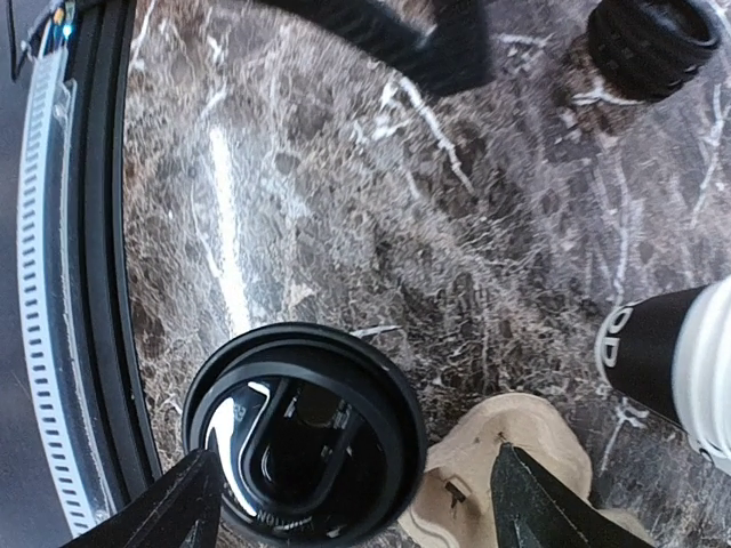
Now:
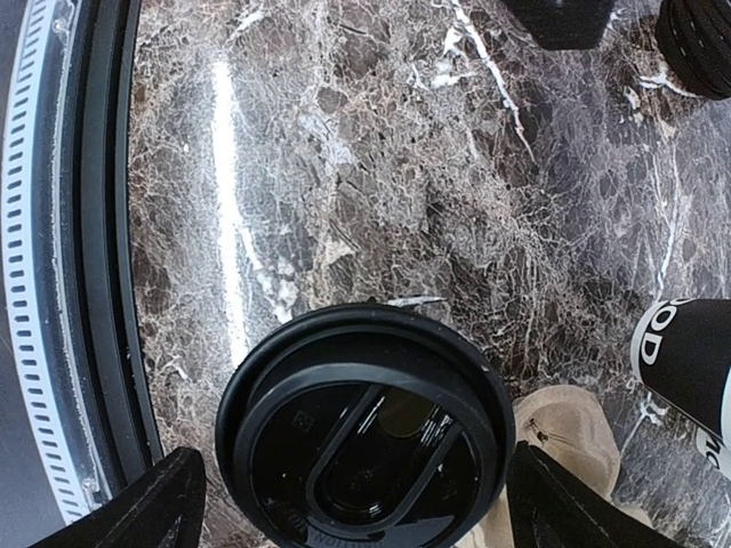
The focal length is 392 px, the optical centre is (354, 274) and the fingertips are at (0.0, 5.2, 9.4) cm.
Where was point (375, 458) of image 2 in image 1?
[299, 445]
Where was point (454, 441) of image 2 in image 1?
[357, 427]
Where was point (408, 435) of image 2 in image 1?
[323, 425]
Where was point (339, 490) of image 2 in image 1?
[272, 472]
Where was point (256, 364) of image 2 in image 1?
[208, 373]
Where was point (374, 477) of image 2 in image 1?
[299, 462]
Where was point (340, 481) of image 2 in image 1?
[272, 464]
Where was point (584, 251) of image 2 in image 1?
[532, 269]
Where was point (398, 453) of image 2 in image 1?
[317, 441]
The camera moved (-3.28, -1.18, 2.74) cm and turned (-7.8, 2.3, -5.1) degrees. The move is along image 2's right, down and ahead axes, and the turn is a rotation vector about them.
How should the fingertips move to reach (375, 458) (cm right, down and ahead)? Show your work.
In image 1: (299, 445)
Lens distortion: too large to triangulate
Depth ≈ 9.3 cm
Right of the camera ≈ 0.5 cm
Down from the camera ≈ 4.7 cm
Offset = (right, down, depth) - fingertips = (0.5, 4.7, 9.3) - (0.0, 5.2, 9.4) = (0.5, -0.5, -0.1) cm
Is that point where the fingertips would close? yes
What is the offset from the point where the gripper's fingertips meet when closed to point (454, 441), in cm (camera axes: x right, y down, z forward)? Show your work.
In image 1: (357, 427)
Lens distortion: too large to triangulate
Depth ≈ 9.0 cm
Right of the camera ≈ 2.5 cm
Down from the camera ≈ 4.2 cm
Offset = (right, down, depth) - fingertips = (2.5, 4.2, 9.0) - (0.0, 5.2, 9.4) = (2.5, -1.0, -0.4) cm
Is that point where the fingertips would close? maybe
